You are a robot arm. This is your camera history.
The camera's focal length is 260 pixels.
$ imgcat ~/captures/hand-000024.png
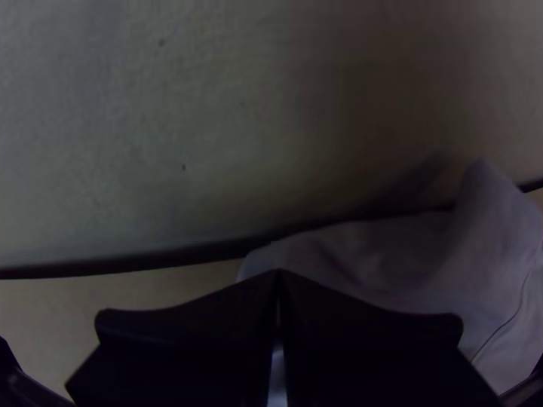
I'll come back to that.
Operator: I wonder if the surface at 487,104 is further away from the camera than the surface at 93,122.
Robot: yes
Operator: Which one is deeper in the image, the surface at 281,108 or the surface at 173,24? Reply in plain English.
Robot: It's the surface at 281,108.
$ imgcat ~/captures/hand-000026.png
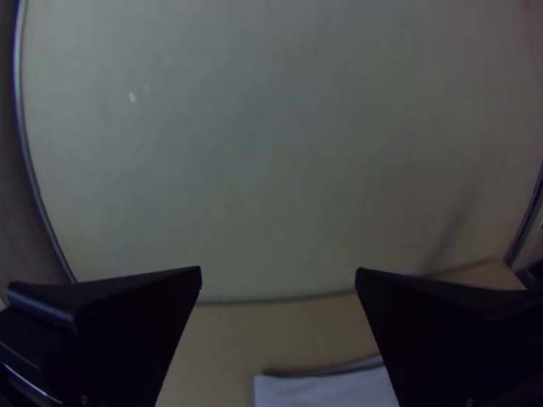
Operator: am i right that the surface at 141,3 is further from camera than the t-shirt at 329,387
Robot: no
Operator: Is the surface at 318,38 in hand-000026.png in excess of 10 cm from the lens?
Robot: yes
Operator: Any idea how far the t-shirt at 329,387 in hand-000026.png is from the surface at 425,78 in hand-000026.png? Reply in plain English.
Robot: I get 60.4 cm.
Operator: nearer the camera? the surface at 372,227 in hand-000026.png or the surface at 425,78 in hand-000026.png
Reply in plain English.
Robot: Should be the surface at 425,78 in hand-000026.png.
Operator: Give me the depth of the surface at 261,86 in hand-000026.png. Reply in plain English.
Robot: Roughly 38.8 cm.
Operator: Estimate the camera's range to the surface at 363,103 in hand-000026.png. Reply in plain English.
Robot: Maybe 41.7 cm.
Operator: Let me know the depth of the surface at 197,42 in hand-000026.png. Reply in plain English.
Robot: 33.8 cm from the camera.
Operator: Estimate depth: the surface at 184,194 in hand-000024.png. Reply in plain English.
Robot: It's 11.6 cm away.
